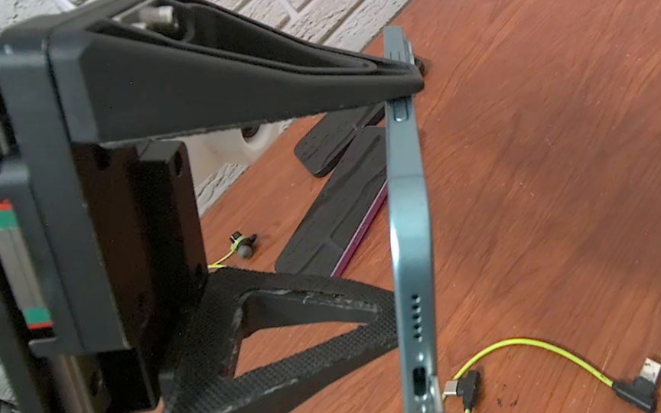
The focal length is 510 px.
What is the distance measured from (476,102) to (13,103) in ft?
1.154

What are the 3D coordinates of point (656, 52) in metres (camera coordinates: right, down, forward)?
(0.231, -0.102, 0.318)

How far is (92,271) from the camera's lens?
133 millimetres

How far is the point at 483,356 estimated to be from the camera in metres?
0.277

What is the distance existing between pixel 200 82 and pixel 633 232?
0.239 m

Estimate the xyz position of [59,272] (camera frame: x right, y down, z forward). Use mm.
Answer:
(-57, 13, 133)

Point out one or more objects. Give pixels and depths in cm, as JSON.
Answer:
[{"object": "small dark plug", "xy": [470, 387], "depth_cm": 26.8}, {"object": "loose plug", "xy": [639, 389], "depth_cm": 21.2}]

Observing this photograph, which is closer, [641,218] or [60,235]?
[60,235]

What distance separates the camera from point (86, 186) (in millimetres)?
126

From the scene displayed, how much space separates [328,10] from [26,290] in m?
0.559

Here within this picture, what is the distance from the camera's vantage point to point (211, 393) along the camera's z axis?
0.157m

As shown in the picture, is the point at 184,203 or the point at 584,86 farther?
the point at 584,86

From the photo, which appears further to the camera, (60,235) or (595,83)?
(595,83)

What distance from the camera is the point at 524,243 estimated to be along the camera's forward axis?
30.0 centimetres

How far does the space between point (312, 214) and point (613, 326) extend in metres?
0.264

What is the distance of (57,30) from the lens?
114 mm

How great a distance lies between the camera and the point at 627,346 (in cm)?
22.8

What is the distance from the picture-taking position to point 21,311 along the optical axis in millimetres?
140
